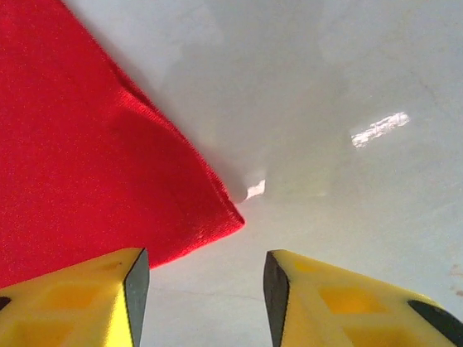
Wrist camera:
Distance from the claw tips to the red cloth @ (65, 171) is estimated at 0.06 meters.
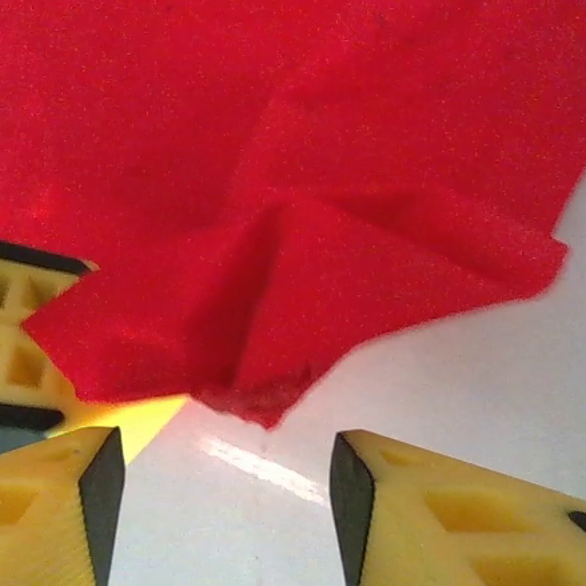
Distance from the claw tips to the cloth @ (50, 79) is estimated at 0.23 meters.
